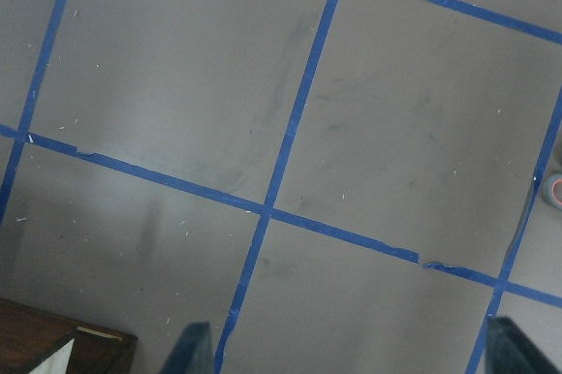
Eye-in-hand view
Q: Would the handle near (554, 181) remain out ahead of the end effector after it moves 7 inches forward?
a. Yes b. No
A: a
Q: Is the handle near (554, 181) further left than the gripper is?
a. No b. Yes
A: a
